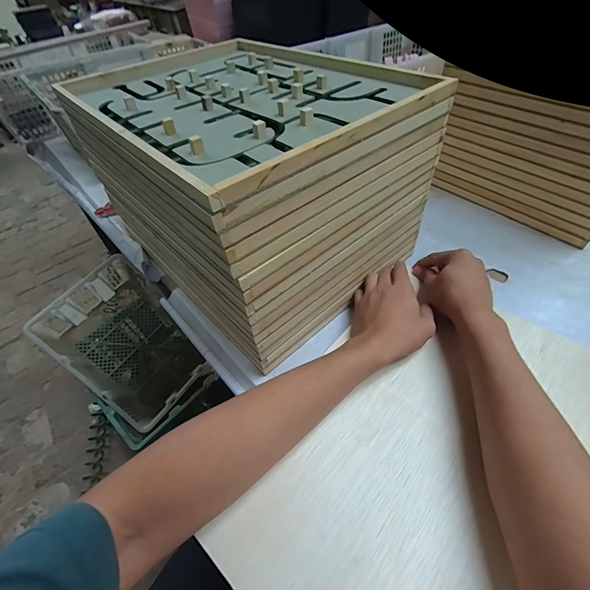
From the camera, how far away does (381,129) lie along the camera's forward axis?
0.293 meters

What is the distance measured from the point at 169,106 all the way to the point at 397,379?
407 millimetres

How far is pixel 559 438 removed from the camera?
0.237 m

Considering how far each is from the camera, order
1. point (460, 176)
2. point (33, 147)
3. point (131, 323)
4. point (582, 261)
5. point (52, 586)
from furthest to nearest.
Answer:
point (131, 323) > point (33, 147) > point (460, 176) > point (582, 261) > point (52, 586)

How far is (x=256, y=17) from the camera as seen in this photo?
949 millimetres

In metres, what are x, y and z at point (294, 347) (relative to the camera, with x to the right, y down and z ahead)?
(-0.001, 0.065, 0.402)

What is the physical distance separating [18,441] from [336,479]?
139.0 centimetres

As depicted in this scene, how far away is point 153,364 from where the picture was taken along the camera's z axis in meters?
1.232

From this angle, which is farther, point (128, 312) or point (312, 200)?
point (128, 312)

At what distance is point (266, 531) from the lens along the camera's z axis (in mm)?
270

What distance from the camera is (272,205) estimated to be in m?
0.255

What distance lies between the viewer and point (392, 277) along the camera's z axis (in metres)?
0.399

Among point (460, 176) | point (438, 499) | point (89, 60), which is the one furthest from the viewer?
point (89, 60)

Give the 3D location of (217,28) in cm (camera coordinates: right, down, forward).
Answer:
(-24.1, -82.6, 100.8)

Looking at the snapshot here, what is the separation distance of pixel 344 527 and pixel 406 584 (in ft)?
0.179

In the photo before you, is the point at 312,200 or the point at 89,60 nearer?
the point at 312,200

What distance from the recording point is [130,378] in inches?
47.04

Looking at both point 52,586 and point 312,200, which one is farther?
point 312,200

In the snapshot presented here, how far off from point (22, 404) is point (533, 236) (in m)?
1.690

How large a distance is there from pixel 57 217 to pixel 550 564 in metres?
2.784

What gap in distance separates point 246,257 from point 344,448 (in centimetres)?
20.2

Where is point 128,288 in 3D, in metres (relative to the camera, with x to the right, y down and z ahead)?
(-0.644, -0.025, 1.257)

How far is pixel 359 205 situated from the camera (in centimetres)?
33.4
